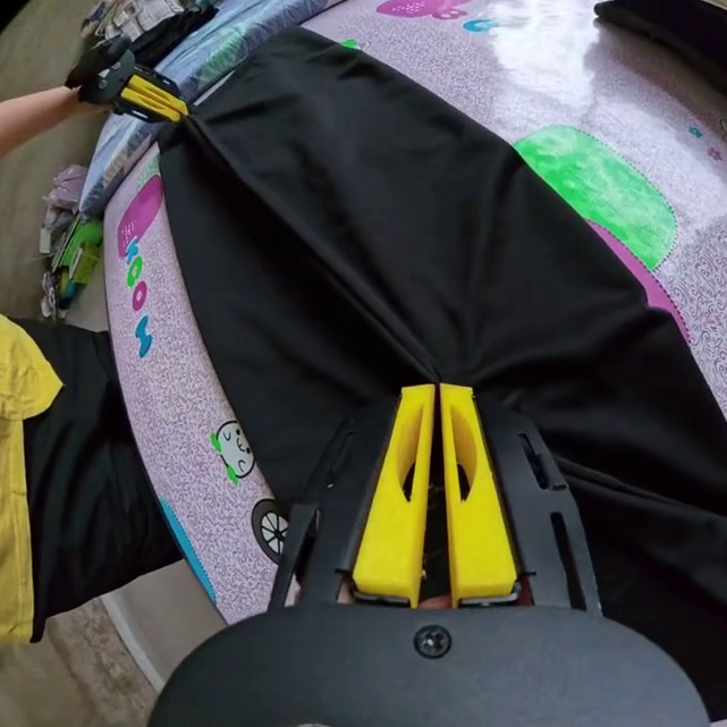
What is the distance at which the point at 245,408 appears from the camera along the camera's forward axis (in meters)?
0.252

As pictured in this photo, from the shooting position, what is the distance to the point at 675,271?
5.78 inches

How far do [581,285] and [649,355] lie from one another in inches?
2.49

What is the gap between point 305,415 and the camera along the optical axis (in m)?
0.235

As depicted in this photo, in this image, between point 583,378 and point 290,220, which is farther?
point 290,220

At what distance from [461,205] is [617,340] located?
143 mm

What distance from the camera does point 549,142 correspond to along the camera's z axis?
0.196 m

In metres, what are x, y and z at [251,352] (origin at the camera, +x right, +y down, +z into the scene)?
(-0.093, -0.010, 0.259)

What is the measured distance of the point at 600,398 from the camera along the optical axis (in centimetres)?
15.9

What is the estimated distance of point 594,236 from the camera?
0.165 m

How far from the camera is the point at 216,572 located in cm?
25.8

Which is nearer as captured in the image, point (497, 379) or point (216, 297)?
point (497, 379)

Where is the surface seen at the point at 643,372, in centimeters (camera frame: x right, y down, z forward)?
(17.1, 0.2, 14.6)

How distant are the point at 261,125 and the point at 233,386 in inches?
11.31

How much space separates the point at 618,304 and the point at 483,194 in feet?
0.392

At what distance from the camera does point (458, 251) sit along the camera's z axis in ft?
0.684

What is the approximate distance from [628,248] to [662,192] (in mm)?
71

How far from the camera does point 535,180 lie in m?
0.187

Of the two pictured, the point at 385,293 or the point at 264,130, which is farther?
the point at 264,130

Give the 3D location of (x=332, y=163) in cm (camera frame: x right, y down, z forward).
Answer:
(-3.2, -16.9, 24.8)
